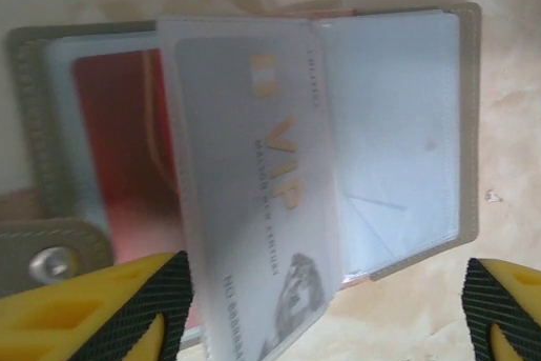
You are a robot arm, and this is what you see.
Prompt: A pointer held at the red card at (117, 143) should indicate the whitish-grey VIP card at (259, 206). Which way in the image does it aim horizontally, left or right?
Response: right

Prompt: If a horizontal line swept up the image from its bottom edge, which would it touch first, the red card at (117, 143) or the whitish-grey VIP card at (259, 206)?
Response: the whitish-grey VIP card

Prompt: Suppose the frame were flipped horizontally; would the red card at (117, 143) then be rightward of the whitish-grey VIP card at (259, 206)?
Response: yes

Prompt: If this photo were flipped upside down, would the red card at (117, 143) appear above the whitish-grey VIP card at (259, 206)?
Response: no

